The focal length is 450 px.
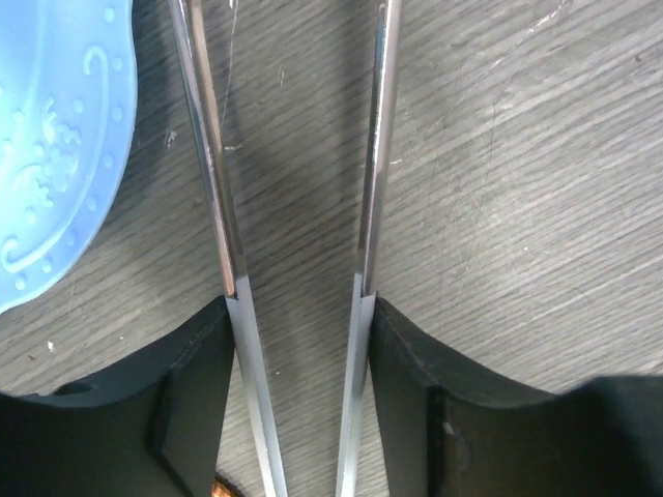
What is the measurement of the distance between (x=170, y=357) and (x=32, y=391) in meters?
0.105

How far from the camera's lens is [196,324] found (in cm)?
11.3

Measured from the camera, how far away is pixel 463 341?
15.5 centimetres

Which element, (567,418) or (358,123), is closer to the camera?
(567,418)

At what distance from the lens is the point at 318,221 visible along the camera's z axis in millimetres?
143

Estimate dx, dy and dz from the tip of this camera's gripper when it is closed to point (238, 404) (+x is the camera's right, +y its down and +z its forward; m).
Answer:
(-0.023, 0.037, 0.011)

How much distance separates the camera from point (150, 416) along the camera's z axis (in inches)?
2.71

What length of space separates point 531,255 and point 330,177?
70 millimetres

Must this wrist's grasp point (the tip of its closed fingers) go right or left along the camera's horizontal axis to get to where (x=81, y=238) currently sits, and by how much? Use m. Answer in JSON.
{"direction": "left", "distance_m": 0.057}

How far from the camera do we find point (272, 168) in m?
0.139

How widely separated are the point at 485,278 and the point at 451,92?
6.0 centimetres

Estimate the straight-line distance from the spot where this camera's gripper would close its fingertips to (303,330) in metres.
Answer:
0.009

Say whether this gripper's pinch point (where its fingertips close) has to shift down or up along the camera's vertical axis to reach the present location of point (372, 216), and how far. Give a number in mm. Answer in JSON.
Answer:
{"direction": "up", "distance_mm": 30}

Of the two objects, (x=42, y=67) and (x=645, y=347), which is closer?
(x=42, y=67)

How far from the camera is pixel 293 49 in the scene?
0.427 ft

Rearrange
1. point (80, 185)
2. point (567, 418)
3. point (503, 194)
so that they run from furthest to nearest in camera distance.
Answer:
point (503, 194)
point (80, 185)
point (567, 418)

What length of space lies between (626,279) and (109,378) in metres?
0.155

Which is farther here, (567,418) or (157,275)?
(157,275)

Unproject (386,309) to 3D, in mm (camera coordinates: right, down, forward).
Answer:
(16, 17, 130)

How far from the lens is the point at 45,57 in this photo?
12.4cm

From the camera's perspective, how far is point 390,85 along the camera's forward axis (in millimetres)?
132

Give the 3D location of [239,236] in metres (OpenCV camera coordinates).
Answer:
(-0.030, -0.004, 0.144)

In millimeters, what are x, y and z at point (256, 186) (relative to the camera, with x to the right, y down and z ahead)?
(-24, -19, 140)

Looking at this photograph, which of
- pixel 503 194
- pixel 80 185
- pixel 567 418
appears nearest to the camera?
pixel 567 418

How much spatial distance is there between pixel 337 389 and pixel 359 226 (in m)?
0.060

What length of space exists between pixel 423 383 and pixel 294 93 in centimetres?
9.2

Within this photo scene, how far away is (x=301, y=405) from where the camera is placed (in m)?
0.160
